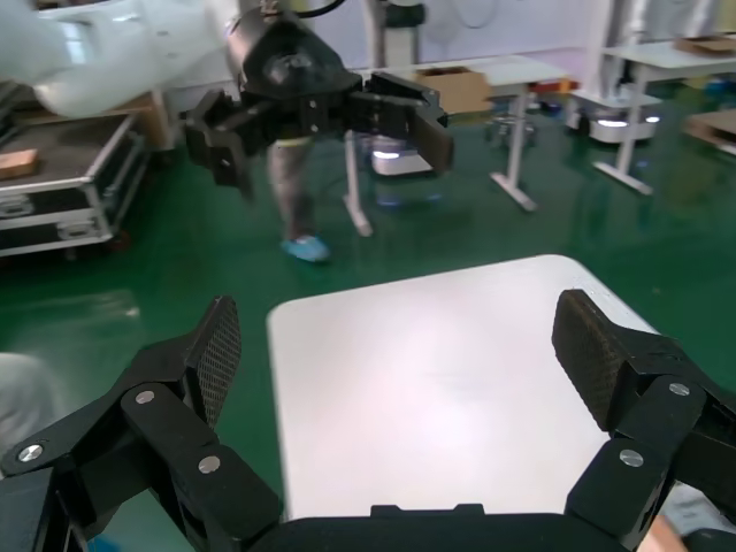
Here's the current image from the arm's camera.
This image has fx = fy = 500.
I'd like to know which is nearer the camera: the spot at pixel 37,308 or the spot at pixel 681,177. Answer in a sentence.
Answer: Between the spot at pixel 37,308 and the spot at pixel 681,177, the one that comes first in depth is the spot at pixel 37,308.
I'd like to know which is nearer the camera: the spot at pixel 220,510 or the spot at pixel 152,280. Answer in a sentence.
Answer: Between the spot at pixel 220,510 and the spot at pixel 152,280, the one that comes first in depth is the spot at pixel 220,510.
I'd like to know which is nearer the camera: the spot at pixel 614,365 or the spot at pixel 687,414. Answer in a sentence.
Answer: Between the spot at pixel 614,365 and the spot at pixel 687,414, the one that comes first in depth is the spot at pixel 687,414.
